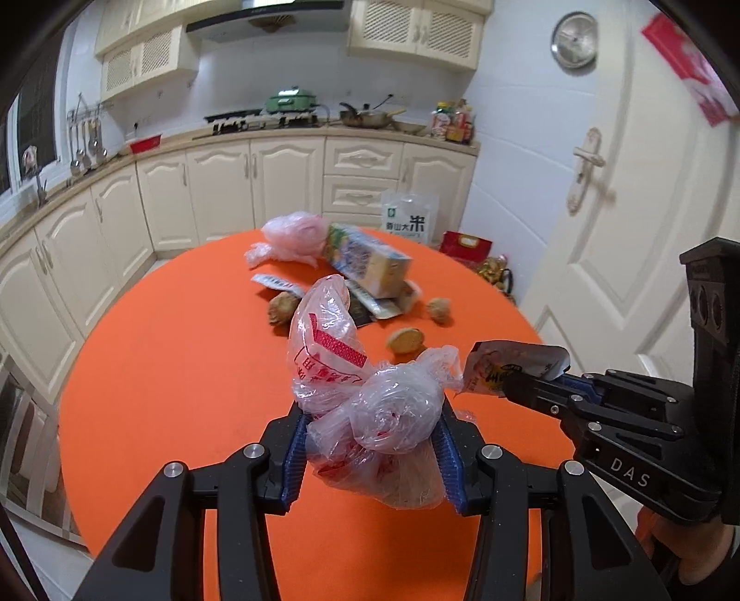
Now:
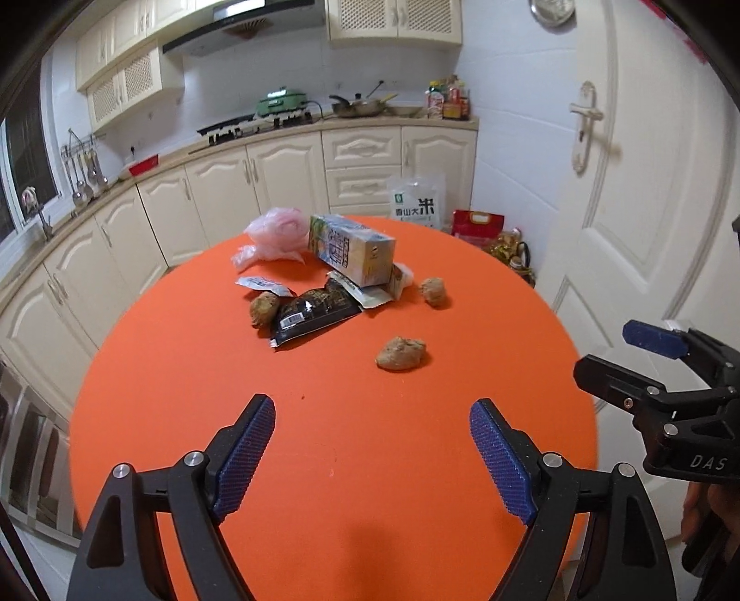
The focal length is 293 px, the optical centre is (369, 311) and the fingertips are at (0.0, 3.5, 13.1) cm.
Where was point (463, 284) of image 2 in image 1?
[464, 306]
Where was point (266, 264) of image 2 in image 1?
[278, 264]
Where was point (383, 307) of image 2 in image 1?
[394, 319]
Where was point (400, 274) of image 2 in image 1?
[410, 291]
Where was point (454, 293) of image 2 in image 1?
[455, 313]
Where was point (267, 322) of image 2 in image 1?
[285, 321]
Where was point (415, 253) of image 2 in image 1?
[422, 272]
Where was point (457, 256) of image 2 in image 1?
[460, 279]
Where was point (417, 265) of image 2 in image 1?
[424, 283]
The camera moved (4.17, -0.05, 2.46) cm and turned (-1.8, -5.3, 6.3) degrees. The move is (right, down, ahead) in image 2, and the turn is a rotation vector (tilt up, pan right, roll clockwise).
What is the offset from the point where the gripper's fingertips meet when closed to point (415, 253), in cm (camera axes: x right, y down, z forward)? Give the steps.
Match in image 1: (422, 272)
Lens distortion: small
Corrected for the turn = (422, 272) rotated by (1.8, 5.3, -6.3) degrees = (446, 254)
Parallax in x = 446 - 415 = 31 px
Pixels from centre = 446 - 369 = 77 px
Depth = (focal length * move right - pixels from centre * move ahead) / parallax = (293 * 4.17 - 77 * 2.46) / 31 = (1221.81 - 189.42) / 31 = 1032.39 / 31 = 33.3 cm
Right of the camera ~ 5.3 cm
Down from the camera ~ -6.7 cm
From the fingertips = (right, down, depth) - fingertips = (5.3, -6.7, 33.3) - (0.0, 3.5, 13.1) = (5.3, -10.2, 20.2) cm
Is that point where the fingertips would close? no
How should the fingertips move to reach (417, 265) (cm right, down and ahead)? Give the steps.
Match in image 1: (424, 283)
Lens distortion: small
Corrected for the turn = (424, 283) rotated by (1.8, 5.3, -6.3) degrees = (449, 265)
Parallax in x = 449 - 417 = 32 px
Pixels from centre = 449 - 369 = 80 px
Depth = (focal length * move right - pixels from centre * move ahead) / parallax = (293 * 4.17 - 80 * 2.46) / 32 = (1221.81 - 196.8) / 32 = 1025.01 / 32 = 32.0 cm
Right of the camera ~ 5.3 cm
Down from the camera ~ -5.2 cm
From the fingertips = (right, down, depth) - fingertips = (5.3, -5.2, 32.0) - (0.0, 3.5, 13.1) = (5.3, -8.7, 18.9) cm
Is that point where the fingertips would close? no
